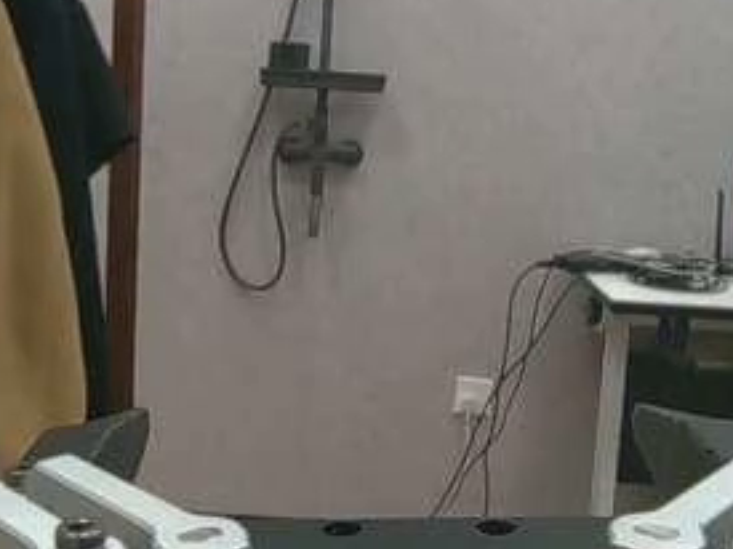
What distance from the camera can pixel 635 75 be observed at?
2.39m

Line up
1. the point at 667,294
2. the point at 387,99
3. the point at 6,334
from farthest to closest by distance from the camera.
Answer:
the point at 387,99 → the point at 667,294 → the point at 6,334

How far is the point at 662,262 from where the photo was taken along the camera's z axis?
225.9 cm

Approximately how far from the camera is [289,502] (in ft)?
8.06

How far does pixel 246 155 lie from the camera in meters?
2.41

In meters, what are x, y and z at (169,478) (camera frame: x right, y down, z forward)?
(-0.466, 0.479, 2.524)

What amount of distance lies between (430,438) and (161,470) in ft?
2.08

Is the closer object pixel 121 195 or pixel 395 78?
pixel 121 195

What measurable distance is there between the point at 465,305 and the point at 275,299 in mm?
442

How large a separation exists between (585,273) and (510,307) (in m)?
0.33

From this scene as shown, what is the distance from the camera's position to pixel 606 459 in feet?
7.54

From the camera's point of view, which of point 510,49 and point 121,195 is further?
point 510,49

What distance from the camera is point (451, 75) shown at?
93.93 inches

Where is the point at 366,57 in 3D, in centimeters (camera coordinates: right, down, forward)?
(0.0, -49.7, 237.7)

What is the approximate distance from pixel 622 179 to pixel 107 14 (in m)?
1.23

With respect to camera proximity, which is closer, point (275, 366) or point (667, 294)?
point (667, 294)

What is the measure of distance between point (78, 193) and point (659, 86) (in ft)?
5.52

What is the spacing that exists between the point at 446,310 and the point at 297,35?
724 millimetres

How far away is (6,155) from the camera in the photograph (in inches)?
37.52

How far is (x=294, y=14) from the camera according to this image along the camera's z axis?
2.35 meters

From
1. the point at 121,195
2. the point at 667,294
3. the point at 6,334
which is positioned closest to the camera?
the point at 6,334

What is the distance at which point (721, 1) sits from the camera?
7.746 feet

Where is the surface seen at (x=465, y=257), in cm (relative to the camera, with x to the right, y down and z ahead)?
(22.9, -4.3, 246.2)
